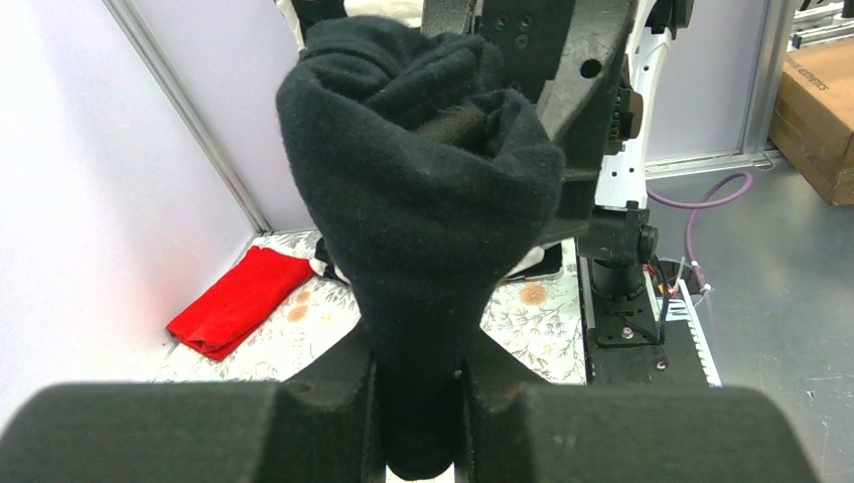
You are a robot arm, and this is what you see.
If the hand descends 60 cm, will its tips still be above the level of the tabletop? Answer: No.
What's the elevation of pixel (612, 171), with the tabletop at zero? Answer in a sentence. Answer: It's 19.0 cm up.
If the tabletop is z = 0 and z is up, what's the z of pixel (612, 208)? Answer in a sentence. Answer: Its height is 15.5 cm.
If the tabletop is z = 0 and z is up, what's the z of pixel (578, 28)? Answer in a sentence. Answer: It's 42.6 cm up.
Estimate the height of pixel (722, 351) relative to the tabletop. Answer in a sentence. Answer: It's 0.0 cm up.
